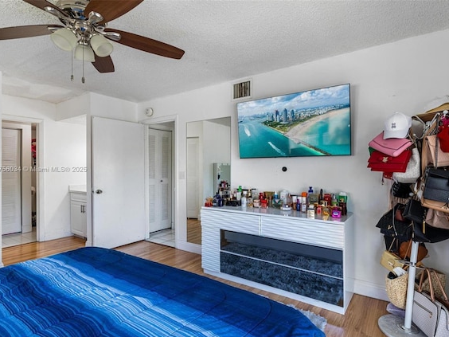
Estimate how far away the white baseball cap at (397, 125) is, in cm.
179.0
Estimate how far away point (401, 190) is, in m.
1.972
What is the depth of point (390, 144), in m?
1.783
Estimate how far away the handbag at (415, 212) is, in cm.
173.3
